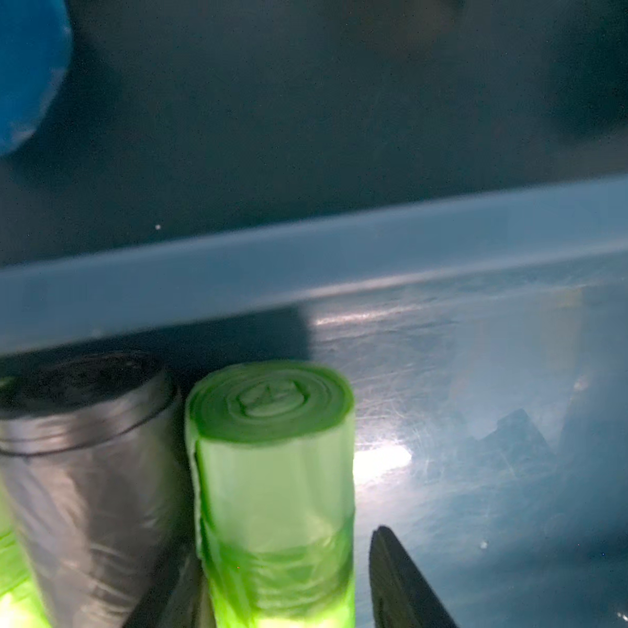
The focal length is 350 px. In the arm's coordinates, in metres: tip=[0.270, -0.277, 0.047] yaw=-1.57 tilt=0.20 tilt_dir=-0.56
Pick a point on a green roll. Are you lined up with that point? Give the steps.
Green roll: pixel (277, 559)
Spot straight below the gripper: (284, 534)
Error right in the image ≈ -0.003 m
Error up in the image ≈ 0.011 m, ignoring height (the point only appears below the landing spot because of the viewpoint)
Image right, in the arm's axes = (cos(yaw), sin(yaw)) = (cos(-1.57), sin(-1.57)) = (0.001, -1.000)
Image up, in the arm's axes = (-sin(yaw), cos(yaw)) = (1.000, 0.001)
Move = error right * image right + error up * image up = -0.003 * (0.001, -1.000) + 0.011 * (1.000, 0.001) = (0.011, 0.003) m
Target = tip + move = (0.270, -0.277) + (0.011, 0.003) = (0.281, -0.274) m
Length of the move = sqrt(0.011^2 + 0.003^2) = 0.011 m
Lined up (within 0.02 m)? 0.011 < 0.02, so yes
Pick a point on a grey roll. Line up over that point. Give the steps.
Grey roll: pixel (89, 459)
Spot straight below the gripper: (284, 534)
Error right in the image ≈ -0.041 m
Error up in the image ≈ 0.032 m
Image right, in the arm's axes = (cos(yaw), sin(yaw)) = (cos(-1.57), sin(-1.57)) = (0.001, -1.000)
Image up, in the arm's axes = (-sin(yaw), cos(yaw)) = (1.000, 0.001)
Move = error right * image right + error up * image up = -0.041 * (0.001, -1.000) + 0.032 * (1.000, 0.001) = (0.032, 0.041) m
Target = tip + move = (0.270, -0.277) + (0.032, 0.041) = (0.302, -0.236) m
Length of the move = sqrt(0.032^2 + 0.041^2) = 0.052 m
Lined up before the move (within 0.02 m)? 0.052 >= 0.02, so no
